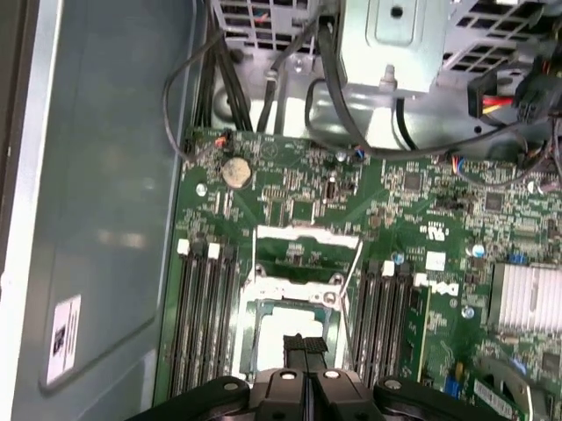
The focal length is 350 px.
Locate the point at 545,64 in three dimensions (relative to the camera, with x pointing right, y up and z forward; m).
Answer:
(0.124, 0.071, 0.161)

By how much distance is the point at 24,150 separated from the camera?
3.83 inches

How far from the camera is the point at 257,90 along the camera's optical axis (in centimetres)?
26.3

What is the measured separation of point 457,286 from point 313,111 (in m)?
0.162

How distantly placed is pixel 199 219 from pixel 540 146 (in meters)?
0.247

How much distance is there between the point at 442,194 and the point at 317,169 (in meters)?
0.089

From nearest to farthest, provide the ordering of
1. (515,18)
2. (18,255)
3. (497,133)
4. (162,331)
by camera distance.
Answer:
1. (18,255)
2. (515,18)
3. (497,133)
4. (162,331)

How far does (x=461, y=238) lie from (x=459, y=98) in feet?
0.342

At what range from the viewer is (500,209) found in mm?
240

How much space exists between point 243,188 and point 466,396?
199mm

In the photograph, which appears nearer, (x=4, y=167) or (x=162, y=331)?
(x=4, y=167)

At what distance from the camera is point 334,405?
0.296 feet

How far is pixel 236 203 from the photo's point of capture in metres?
0.245

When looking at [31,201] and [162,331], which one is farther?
[162,331]

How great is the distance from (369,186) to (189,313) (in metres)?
0.155

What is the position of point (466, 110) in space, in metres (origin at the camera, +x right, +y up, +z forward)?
(0.138, 0.078, 0.256)

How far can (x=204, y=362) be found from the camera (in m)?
0.242

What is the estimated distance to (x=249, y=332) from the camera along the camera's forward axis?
24.2 cm

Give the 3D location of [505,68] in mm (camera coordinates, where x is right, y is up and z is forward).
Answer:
(147, 96, 225)

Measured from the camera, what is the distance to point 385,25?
0.532ft

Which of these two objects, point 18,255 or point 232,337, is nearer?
point 18,255

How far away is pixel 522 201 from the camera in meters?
0.241

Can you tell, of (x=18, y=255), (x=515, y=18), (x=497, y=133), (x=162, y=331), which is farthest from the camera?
(x=162, y=331)
